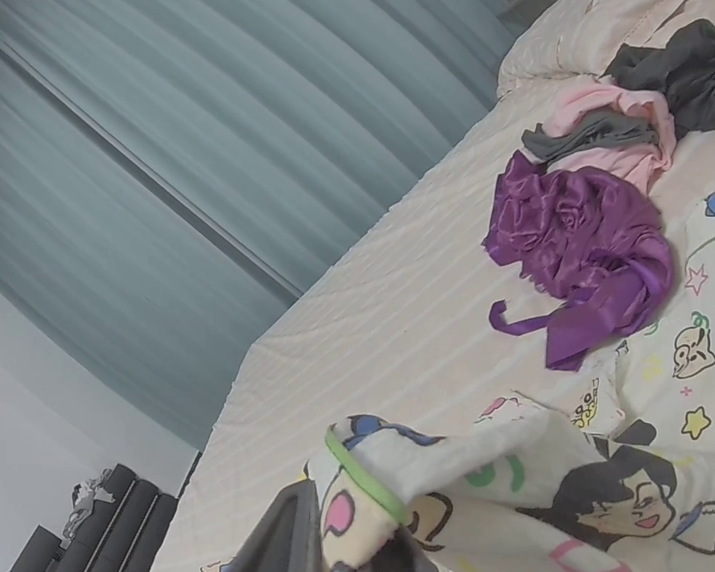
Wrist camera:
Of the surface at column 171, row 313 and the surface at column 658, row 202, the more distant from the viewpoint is the surface at column 171, row 313.
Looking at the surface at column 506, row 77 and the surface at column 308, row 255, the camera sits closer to the surface at column 506, row 77.
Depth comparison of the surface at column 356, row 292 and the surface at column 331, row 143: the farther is the surface at column 331, row 143.
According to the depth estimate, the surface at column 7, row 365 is 1.8 m from the camera.
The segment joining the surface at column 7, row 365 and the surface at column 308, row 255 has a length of 2.2 m.
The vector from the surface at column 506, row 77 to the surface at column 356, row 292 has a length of 0.9 m.
